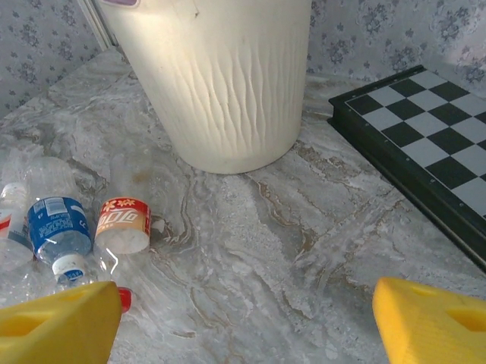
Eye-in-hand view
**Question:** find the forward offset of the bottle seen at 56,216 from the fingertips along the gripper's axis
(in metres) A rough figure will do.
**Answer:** Approximately 0.24 m

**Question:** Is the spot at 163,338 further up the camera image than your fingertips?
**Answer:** No

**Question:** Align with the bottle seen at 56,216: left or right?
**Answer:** Left

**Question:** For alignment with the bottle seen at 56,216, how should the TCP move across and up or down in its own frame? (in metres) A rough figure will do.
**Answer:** Left: 0.23 m, then down: 0.12 m

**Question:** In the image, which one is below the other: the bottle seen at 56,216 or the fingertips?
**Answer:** The fingertips

